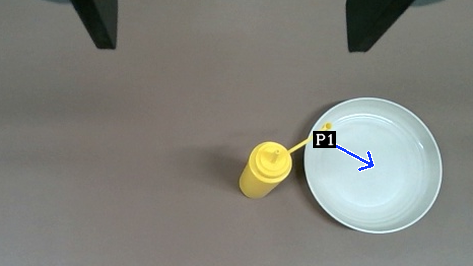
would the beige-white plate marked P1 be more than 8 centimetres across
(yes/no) Yes
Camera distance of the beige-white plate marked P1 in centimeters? 57.8
